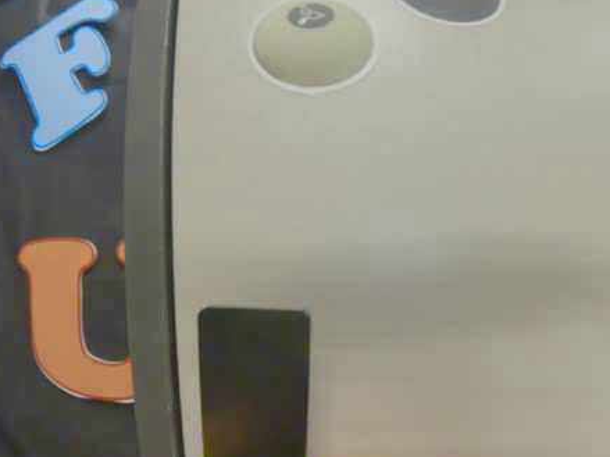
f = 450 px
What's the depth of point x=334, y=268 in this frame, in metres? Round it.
About 0.16m from the camera.
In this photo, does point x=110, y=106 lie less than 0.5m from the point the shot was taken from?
nope
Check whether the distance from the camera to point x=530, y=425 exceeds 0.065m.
yep
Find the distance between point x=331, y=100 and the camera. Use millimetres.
That's 163mm.
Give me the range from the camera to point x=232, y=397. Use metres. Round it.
Point x=232, y=397 sits about 0.12m away.
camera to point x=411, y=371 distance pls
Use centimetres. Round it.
The camera is 15cm from point x=411, y=371.
